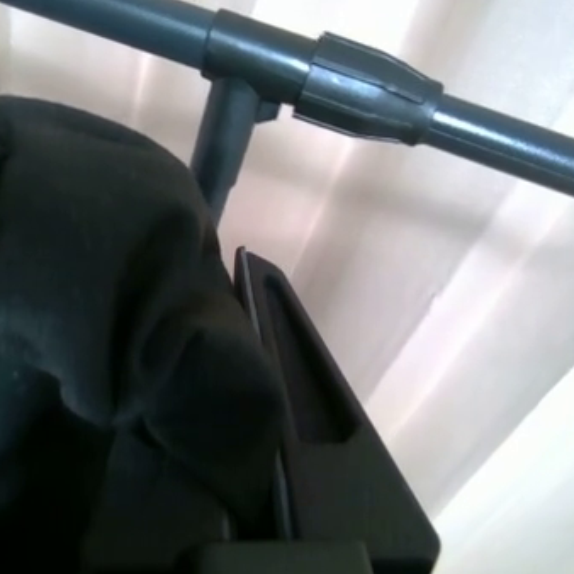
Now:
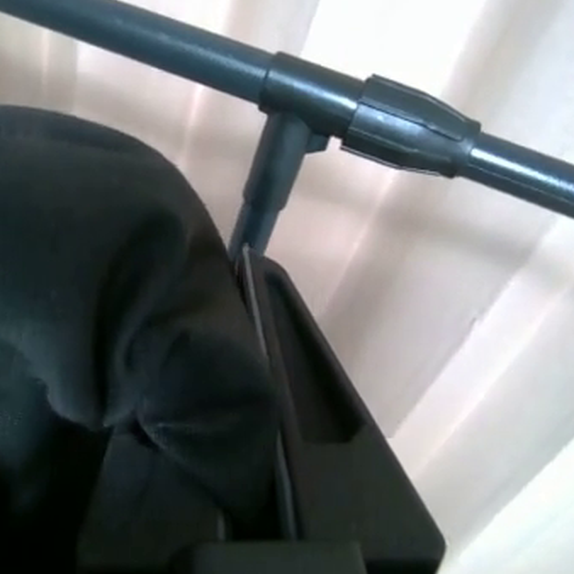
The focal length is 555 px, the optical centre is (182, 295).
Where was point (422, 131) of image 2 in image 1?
[380, 94]
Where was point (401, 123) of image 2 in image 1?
[358, 85]
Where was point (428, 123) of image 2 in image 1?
[387, 84]
